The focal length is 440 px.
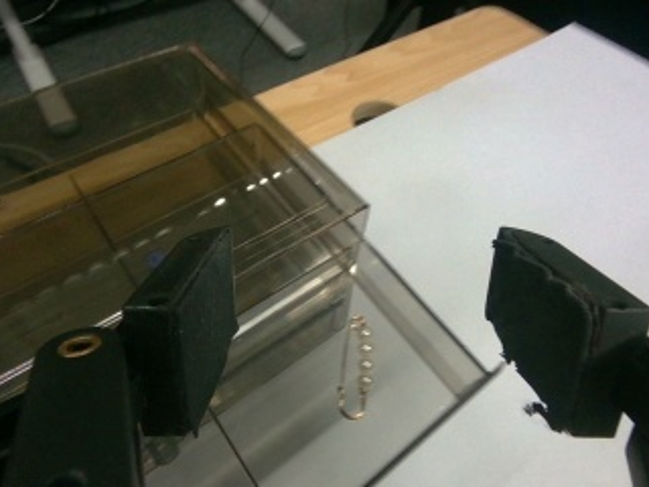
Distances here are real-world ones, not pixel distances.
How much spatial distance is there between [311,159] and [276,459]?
0.14 metres

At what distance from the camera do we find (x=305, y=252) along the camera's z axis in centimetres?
15.6

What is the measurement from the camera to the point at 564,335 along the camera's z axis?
78 millimetres

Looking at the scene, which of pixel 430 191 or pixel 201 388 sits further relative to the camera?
pixel 430 191

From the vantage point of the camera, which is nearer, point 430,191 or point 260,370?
point 260,370

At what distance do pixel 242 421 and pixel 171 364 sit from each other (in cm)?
15.8

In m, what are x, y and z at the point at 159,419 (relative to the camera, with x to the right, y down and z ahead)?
(-0.028, 0.030, 0.075)

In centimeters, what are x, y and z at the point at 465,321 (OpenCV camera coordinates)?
(8.1, 4.5, 25.2)

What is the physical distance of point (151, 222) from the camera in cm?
26.5

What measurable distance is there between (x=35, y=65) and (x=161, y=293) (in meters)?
1.56

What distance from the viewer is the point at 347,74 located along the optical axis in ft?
1.37

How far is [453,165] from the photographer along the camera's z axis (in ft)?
1.06

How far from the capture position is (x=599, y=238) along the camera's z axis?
29.3cm

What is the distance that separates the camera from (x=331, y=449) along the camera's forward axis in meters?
0.21

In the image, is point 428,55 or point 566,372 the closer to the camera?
point 566,372

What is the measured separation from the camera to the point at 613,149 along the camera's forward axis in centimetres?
34.5

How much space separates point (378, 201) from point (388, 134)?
0.226 ft
